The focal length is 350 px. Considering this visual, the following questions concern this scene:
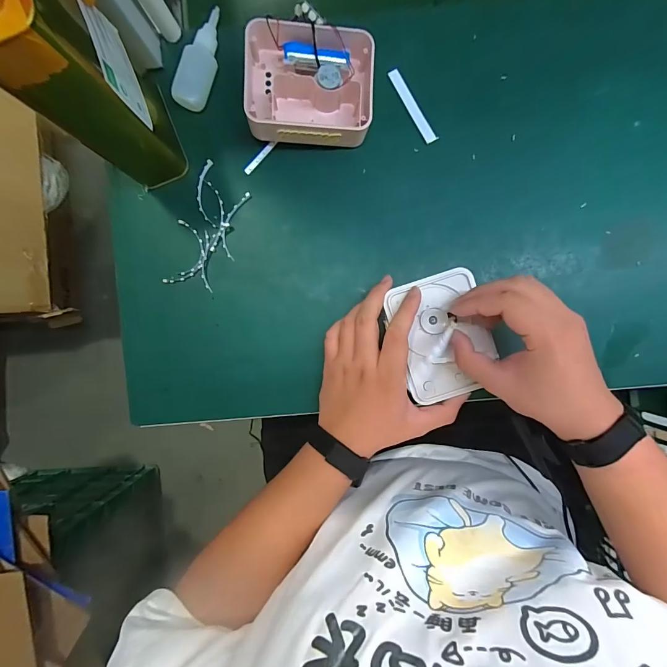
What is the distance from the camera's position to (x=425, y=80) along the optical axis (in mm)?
390

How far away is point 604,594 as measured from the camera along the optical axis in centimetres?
23.6

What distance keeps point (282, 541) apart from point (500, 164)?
18.61 inches

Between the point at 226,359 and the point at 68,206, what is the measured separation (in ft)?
3.461

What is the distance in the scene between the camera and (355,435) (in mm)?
357

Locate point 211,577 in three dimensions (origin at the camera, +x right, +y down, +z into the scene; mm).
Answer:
(-123, 245, 352)

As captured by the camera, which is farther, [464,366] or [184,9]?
[184,9]

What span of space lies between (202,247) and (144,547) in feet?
3.460

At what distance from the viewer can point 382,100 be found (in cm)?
39.0

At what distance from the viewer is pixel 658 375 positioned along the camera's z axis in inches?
15.51

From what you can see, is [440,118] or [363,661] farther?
[440,118]

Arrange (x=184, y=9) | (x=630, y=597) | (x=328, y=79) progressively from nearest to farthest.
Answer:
1. (x=630, y=597)
2. (x=328, y=79)
3. (x=184, y=9)

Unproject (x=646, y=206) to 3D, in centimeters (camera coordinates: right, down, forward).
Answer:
(34.7, -14.0, 38.8)

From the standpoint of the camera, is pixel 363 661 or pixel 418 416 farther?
pixel 418 416

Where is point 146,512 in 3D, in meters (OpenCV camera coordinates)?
(-0.568, 0.542, 1.063)

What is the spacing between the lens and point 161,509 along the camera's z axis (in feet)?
3.676

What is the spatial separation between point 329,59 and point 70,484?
124.0 centimetres

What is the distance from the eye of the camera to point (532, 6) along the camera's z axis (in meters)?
0.387

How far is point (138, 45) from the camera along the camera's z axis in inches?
13.89

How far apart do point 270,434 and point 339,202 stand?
40.1 cm

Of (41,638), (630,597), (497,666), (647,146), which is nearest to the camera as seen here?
(497,666)

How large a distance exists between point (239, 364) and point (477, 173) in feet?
1.151

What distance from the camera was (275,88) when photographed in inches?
14.51
